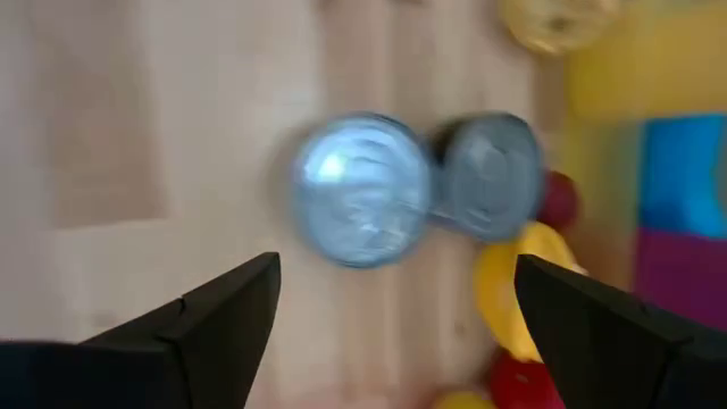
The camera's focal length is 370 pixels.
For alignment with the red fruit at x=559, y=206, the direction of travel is right.
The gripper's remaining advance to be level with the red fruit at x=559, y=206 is 6 inches.
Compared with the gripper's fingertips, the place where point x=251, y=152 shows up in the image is higher.
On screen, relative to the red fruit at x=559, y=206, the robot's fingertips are lower.
